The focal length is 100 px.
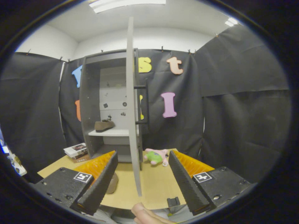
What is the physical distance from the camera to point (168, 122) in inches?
42.82

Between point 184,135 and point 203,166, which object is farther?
point 184,135

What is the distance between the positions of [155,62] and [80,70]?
978 millimetres

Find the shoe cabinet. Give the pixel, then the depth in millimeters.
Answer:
[89, 102], 636 millimeters

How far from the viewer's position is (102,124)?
626 mm

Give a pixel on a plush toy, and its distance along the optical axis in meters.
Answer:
(156, 156), 0.697 meters

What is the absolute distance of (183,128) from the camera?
1.098m

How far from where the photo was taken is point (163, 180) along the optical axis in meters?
0.484

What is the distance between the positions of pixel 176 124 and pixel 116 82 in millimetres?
799

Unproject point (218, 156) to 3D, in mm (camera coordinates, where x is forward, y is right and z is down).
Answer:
(764, 755, 537)

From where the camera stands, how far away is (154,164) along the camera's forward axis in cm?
65.0

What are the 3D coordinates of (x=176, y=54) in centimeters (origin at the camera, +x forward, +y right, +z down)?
(108.1, 37.3, -86.9)

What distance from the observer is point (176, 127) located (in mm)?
1094

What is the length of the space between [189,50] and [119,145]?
1.619 m

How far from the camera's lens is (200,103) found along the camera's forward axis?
110.0 centimetres

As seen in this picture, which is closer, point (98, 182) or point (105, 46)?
point (98, 182)

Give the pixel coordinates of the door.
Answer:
(132, 108)

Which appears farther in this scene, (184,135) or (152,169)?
(184,135)

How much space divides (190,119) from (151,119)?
1.517 feet

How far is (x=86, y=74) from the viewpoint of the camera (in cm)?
57.1
